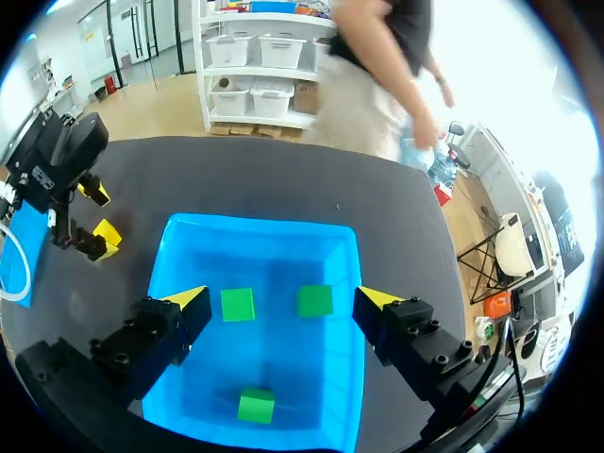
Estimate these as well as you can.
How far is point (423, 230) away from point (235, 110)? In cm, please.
Approximately 141.8cm
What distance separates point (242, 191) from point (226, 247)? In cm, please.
Approximately 10.4cm
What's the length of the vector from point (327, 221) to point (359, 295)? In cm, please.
Approximately 15.7cm
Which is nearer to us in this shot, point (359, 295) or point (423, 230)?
Point (359, 295)
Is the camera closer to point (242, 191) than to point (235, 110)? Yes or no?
Yes
